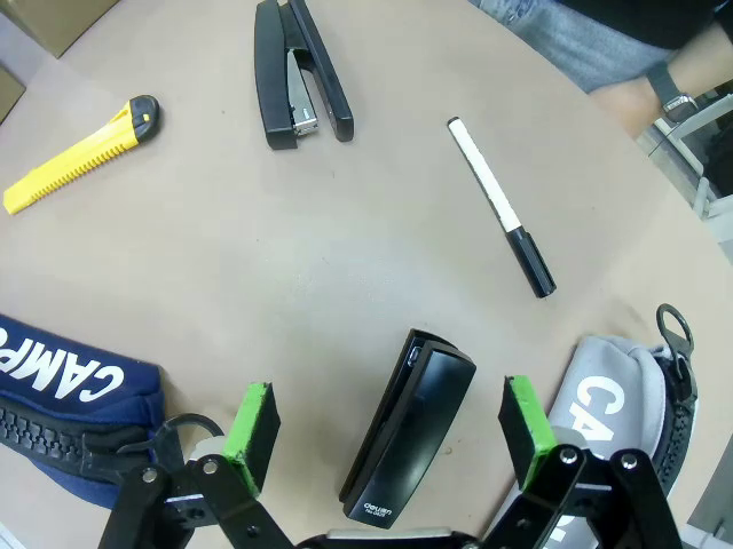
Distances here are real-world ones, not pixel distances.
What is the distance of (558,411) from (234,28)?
1.219 ft

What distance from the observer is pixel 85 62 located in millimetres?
248

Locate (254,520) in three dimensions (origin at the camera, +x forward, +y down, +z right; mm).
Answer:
(78, 53, -25)

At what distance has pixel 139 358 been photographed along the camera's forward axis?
0.766 feet

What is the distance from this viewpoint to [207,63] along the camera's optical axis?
260 millimetres

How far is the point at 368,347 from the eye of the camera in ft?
0.826

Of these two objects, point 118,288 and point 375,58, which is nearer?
point 118,288

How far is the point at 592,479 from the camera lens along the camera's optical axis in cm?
8.6

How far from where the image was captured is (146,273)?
0.786 feet

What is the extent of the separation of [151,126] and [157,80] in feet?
0.158

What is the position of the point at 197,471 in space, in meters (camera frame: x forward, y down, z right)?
(0.093, 0.050, -0.044)

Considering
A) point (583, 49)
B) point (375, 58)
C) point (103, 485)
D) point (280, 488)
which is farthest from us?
point (583, 49)

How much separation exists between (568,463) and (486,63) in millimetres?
300

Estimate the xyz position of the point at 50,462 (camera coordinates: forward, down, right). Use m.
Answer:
(0.168, 0.103, -0.179)

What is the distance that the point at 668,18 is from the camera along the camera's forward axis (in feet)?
0.827

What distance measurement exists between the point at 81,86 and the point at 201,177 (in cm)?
14.6

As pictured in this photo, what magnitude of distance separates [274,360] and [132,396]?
89mm

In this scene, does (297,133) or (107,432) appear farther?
(297,133)

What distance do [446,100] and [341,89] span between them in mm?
80

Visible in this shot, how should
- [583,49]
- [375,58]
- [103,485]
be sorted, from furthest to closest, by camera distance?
[583,49], [375,58], [103,485]

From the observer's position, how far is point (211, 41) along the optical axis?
262mm

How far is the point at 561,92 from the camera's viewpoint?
0.295 meters

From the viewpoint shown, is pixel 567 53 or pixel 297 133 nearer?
pixel 297 133
